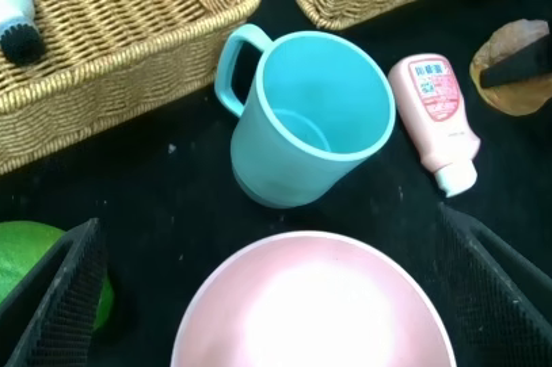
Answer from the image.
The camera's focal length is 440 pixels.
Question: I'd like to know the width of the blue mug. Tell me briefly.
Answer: Around 0.087 meters across.

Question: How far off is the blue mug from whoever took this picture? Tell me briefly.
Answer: Depth: 0.298 meters.

